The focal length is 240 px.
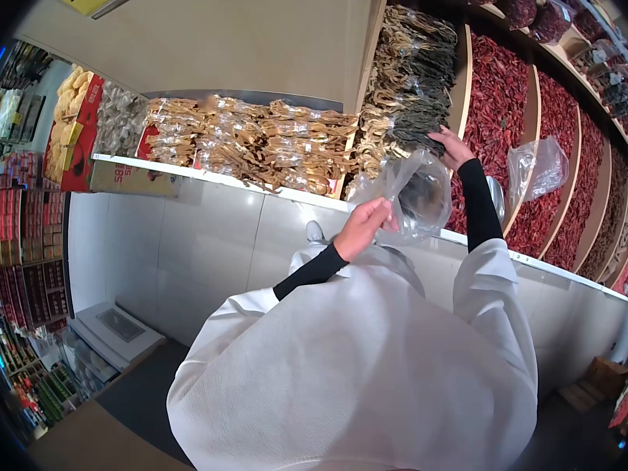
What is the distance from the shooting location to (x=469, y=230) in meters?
0.404

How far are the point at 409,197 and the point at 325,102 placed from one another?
330 mm

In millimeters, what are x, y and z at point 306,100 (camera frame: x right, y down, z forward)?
(-20, -316, 502)

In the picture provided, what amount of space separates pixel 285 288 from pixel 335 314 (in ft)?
0.413

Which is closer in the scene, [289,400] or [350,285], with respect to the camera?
[289,400]

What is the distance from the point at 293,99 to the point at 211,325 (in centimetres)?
50.7

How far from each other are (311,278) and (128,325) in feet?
7.835

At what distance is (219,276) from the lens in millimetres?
1692

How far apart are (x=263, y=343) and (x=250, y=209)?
1371 mm

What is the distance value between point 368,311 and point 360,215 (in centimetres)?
15.0

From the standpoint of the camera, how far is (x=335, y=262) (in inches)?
15.81

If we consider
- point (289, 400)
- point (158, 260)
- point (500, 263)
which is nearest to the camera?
point (289, 400)

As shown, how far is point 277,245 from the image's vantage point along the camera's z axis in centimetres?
163.2

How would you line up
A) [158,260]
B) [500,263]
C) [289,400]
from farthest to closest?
[158,260] → [500,263] → [289,400]

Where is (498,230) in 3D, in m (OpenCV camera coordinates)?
(0.347, -0.009, 0.359)

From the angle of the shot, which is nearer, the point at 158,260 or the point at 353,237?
the point at 353,237

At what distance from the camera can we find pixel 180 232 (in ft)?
5.504

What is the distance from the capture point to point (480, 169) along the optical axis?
0.395 m

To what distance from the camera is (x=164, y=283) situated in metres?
1.757

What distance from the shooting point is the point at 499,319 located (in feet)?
0.842

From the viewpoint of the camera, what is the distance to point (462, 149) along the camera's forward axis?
41.2 cm

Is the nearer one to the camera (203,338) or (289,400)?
(289,400)

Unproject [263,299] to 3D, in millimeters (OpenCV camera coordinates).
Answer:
(-93, 117, 425)
